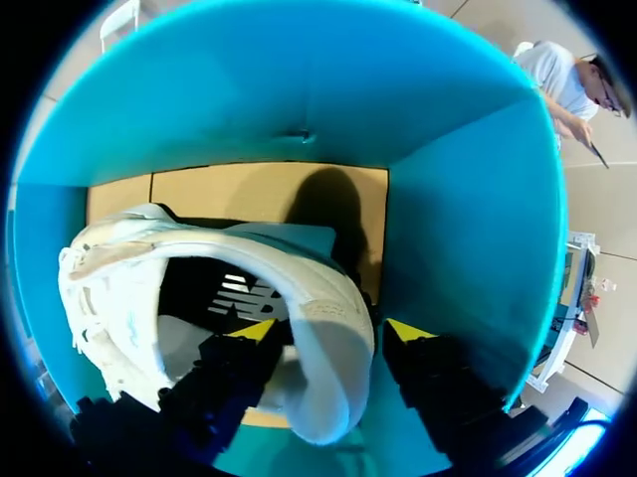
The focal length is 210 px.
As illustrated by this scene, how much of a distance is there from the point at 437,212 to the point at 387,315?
9.3 centimetres

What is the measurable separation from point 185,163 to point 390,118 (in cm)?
14.7

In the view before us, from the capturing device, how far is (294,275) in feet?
0.22

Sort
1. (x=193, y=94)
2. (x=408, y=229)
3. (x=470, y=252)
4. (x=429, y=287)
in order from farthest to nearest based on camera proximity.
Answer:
1. (x=408, y=229)
2. (x=429, y=287)
3. (x=470, y=252)
4. (x=193, y=94)

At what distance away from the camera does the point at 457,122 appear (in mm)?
67

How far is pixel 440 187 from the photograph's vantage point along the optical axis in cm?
9.2

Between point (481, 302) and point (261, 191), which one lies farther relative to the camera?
point (261, 191)

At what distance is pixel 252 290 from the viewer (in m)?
0.11

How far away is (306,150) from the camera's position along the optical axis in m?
0.12

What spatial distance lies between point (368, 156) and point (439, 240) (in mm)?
74

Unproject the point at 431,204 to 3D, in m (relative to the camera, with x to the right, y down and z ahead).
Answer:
(0.053, -0.021, 0.102)

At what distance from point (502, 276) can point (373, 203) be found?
0.12 metres

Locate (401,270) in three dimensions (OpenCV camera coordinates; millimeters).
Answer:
(47, 18, 136)

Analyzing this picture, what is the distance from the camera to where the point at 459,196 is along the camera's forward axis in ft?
0.26

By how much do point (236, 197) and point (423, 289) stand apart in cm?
14.4

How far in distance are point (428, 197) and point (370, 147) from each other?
0.04 metres

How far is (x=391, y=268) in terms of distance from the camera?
15.1cm

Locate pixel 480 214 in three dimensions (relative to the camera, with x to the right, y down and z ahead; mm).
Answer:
(57, -12, 66)

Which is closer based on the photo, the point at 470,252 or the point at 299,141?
the point at 470,252

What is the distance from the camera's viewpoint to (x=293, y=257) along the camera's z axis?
0.07 metres

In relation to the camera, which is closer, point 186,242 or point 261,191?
point 186,242

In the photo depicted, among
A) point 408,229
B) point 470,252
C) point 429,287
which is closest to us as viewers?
point 470,252

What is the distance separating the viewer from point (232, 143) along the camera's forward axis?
0.10 meters
